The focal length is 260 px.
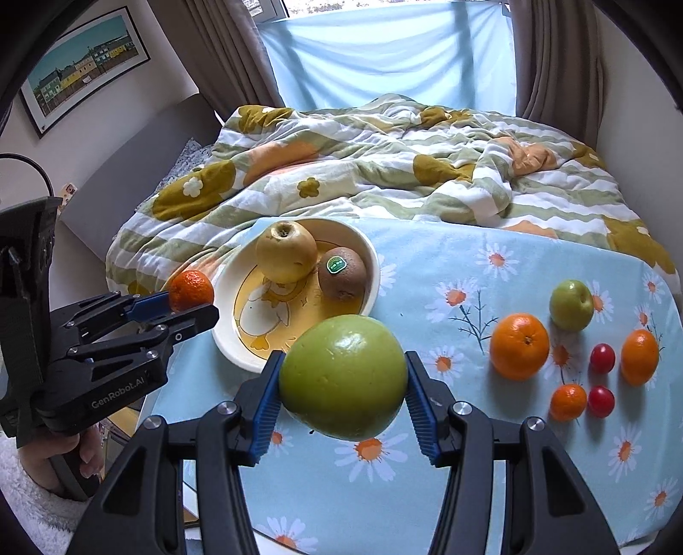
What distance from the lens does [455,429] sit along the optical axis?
7.0 cm

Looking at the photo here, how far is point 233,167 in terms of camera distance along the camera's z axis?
0.751m

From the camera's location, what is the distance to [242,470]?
0.667 ft

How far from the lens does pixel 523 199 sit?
54.8 cm

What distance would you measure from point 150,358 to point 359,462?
0.599 ft

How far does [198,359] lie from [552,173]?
0.986m

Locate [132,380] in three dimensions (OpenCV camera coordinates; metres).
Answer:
(-0.099, 0.042, 0.089)

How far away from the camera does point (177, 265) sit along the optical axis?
70.2cm

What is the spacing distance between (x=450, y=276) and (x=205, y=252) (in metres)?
0.696

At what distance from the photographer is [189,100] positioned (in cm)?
100.9

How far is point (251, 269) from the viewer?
13.08 inches

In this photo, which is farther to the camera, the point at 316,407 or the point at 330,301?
the point at 330,301

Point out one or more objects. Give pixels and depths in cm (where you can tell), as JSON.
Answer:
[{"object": "tablecloth", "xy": [499, 498]}, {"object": "rumpled quilt", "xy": [384, 162], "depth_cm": 66.3}, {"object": "bowl", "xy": [375, 273], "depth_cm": 25.1}, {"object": "green apple", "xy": [571, 305]}, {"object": "small mandarin", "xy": [568, 401]}, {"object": "large green fruit", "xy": [342, 376], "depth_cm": 8.8}]

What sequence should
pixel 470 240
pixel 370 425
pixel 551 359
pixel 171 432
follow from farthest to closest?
pixel 470 240, pixel 551 359, pixel 370 425, pixel 171 432

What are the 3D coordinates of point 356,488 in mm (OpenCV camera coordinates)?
(13, 168, 179)

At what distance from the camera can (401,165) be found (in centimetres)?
63.6

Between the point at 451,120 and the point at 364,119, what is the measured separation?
0.346 metres

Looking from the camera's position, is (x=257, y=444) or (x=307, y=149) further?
(x=307, y=149)
